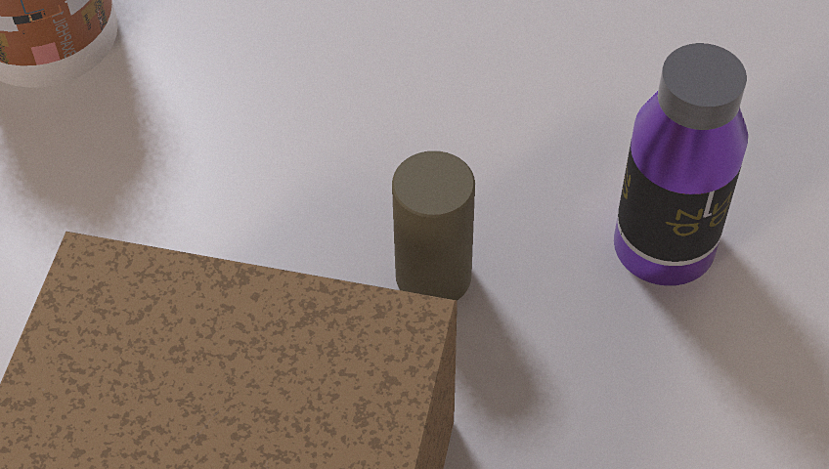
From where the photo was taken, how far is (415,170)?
21.36 inches

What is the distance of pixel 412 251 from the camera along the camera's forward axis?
1.817 ft

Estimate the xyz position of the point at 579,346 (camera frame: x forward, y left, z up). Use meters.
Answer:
(0.573, -0.066, -0.045)

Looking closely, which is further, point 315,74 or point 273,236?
point 315,74

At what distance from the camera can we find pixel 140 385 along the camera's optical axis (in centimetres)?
46.3

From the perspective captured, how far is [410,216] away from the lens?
0.535 m

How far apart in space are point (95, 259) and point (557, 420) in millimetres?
187

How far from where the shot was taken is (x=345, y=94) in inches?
25.54

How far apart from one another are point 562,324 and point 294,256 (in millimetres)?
115

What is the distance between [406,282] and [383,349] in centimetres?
10.8

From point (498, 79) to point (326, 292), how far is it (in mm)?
204

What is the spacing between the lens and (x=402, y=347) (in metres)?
0.471

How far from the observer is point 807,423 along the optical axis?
0.552m

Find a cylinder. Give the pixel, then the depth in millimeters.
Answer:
[433,225], 535 millimeters

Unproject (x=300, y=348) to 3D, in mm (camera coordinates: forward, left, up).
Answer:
(471, 37, -37)

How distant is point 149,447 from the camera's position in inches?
17.75

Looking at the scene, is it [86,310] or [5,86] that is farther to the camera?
[5,86]
